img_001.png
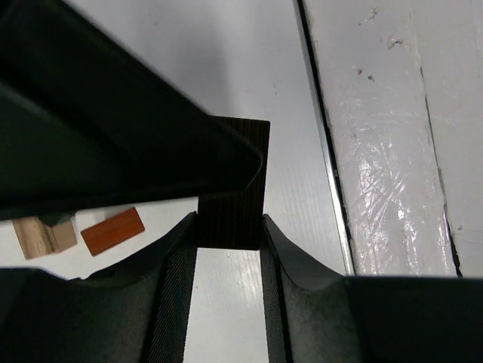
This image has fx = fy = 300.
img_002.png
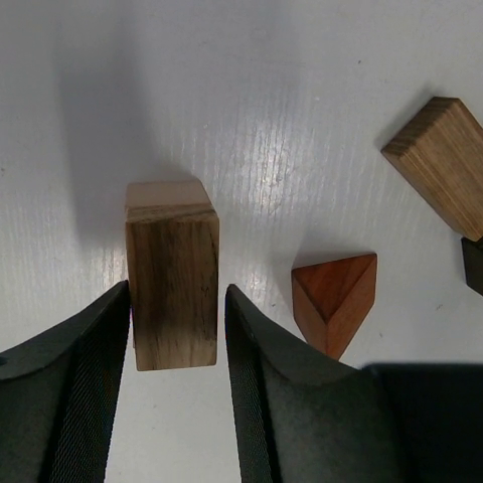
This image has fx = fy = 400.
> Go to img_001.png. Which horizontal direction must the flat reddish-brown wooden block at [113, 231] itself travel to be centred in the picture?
right
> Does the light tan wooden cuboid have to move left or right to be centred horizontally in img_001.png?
right
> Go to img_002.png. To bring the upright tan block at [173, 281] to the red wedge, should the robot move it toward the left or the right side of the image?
right
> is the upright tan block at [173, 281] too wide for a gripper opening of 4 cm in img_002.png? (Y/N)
N
